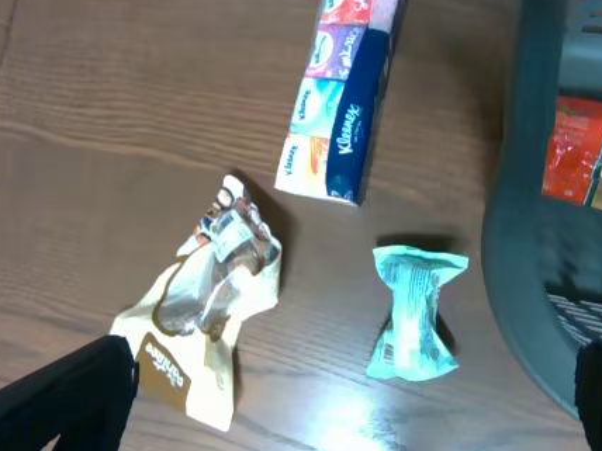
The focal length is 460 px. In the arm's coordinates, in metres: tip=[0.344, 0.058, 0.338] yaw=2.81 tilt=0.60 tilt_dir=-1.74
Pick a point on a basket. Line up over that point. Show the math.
Basket: at (526, 231)
Spot straight below the gripper: (390, 289)
Offset right in the picture ≈ 0.055 m
Offset up in the picture ≈ 0.033 m
Picture right, in the arm's axes = (cos(yaw), sin(yaw)) = (cos(2.81), sin(2.81)) = (-0.946, 0.326)
Picture up, in the arm's axes = (-sin(yaw), cos(yaw)) = (-0.326, -0.946)
Move = offset right * picture right + offset up * picture up = 0.055 * (-0.946, 0.326) + 0.033 * (-0.326, -0.946) = (-0.063, -0.013) m
New position = tip + move = (0.344, 0.058) + (-0.063, -0.013) = (0.281, 0.045) m
Length of the move = sqrt((-0.063)^2 + (-0.013)^2) = 0.064 m
Lined up already (within 0.02 m)? 0.064 >= 0.02, so no
